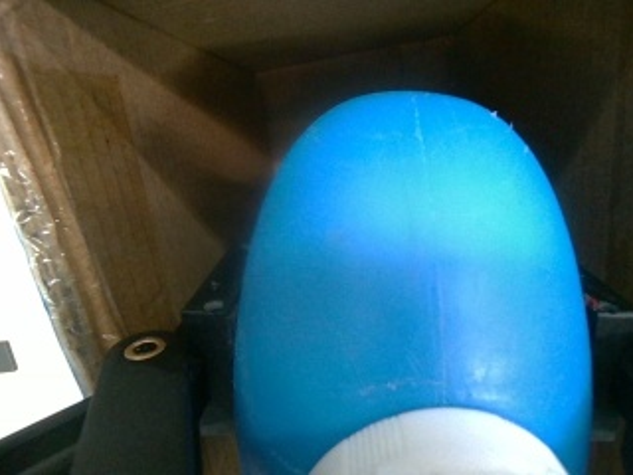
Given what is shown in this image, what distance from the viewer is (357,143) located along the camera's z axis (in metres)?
0.07

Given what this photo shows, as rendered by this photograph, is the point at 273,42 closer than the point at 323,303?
No

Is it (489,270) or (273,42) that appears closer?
(489,270)

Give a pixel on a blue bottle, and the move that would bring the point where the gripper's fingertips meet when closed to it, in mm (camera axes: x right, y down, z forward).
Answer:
(414, 287), offset (-4, 0, -50)

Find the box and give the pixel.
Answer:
(127, 187)

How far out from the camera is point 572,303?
2.63 inches

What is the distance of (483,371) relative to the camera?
59 millimetres

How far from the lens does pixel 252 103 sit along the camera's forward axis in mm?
200

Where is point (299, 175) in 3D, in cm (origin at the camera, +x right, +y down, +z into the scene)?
(-0.3, -1.1, 7.5)

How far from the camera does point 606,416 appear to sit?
73 mm

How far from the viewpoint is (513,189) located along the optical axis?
0.07 meters

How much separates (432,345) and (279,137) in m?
0.17

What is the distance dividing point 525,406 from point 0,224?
0.947 ft

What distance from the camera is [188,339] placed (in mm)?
76

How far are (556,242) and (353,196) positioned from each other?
0.04m

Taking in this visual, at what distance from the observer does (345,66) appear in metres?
0.21

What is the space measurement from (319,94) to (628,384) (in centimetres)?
18.0

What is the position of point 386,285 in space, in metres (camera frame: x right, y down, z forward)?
(0.011, 0.007, 0.064)
